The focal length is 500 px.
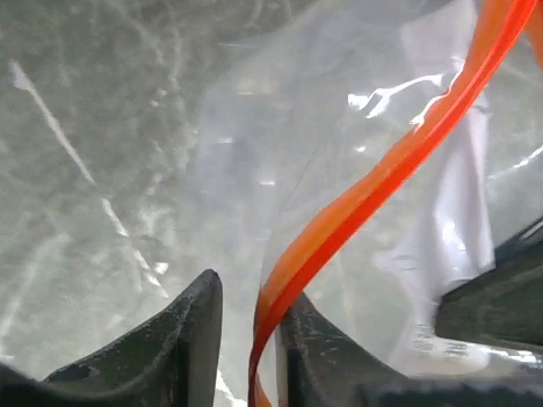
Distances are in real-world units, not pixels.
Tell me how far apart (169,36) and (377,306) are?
0.27m

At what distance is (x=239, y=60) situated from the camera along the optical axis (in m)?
0.40

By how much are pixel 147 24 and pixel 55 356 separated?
24.8 cm

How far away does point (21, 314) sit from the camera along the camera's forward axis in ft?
1.08

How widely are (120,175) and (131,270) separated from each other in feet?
0.23

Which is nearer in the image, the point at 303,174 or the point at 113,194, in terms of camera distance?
the point at 113,194

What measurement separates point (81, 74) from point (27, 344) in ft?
0.63

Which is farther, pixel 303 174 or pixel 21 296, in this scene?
pixel 303 174

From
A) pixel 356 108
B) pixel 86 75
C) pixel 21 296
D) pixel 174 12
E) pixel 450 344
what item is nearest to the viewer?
pixel 450 344

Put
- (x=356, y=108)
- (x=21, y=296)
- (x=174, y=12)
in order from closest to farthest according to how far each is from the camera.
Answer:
(x=21, y=296) < (x=174, y=12) < (x=356, y=108)

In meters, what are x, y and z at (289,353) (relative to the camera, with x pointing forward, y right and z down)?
(0.087, 0.003, 0.026)

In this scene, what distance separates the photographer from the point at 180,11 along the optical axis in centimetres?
38.8

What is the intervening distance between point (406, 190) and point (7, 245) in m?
0.31

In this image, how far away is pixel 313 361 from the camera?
0.263 ft

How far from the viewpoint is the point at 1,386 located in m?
0.03

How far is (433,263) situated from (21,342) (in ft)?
0.94

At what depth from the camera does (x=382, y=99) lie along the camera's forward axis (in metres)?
0.44

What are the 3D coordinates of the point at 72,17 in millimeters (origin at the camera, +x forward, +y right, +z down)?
(362, -143, -133)

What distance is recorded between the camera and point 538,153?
490mm

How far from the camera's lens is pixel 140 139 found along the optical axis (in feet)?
1.21

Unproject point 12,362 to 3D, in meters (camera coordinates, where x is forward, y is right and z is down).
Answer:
(0.323, -0.171, 0.105)

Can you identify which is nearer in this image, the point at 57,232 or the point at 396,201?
the point at 57,232

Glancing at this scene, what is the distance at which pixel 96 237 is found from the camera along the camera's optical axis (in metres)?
0.35
